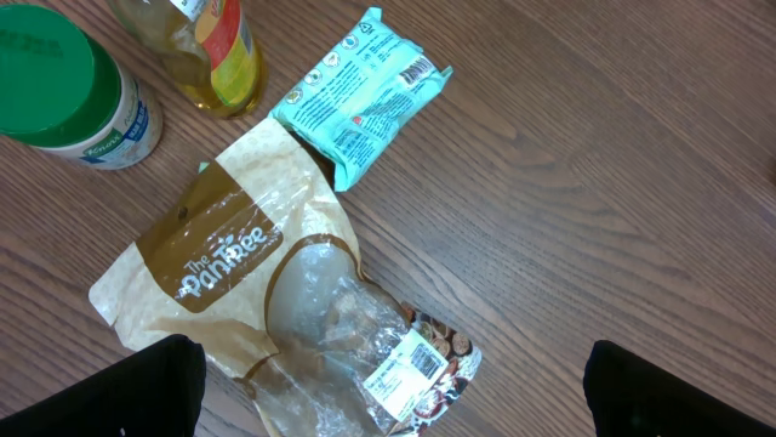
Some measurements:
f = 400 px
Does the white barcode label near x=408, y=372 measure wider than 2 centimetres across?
yep
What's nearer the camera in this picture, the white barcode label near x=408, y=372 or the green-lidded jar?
the green-lidded jar
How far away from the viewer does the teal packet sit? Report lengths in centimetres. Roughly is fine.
28 centimetres
